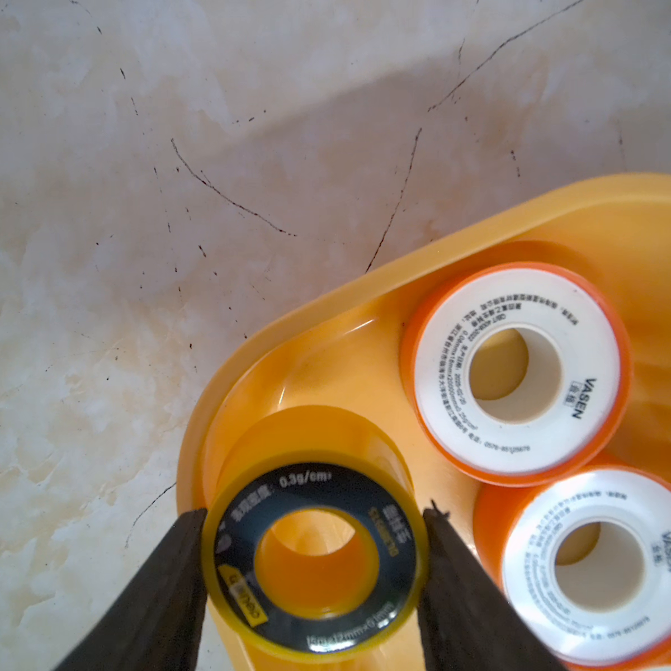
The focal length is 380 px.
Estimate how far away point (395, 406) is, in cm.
15.3
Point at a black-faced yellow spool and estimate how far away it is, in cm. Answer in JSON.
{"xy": [287, 490], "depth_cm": 8.0}
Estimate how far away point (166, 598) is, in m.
0.069
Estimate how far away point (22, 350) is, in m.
0.164
